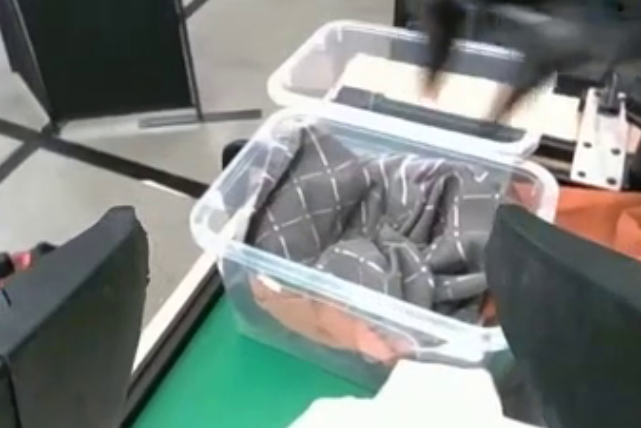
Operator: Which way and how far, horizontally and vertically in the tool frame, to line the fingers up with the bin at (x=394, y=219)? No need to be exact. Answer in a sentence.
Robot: Aligning the claw with the bin at (x=394, y=219) in the gripper's own frame takes 10 cm to the right and 19 cm down.
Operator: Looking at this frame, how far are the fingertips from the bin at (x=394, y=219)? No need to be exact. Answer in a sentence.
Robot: The distance separating the bin at (x=394, y=219) from the fingertips is 43 cm.
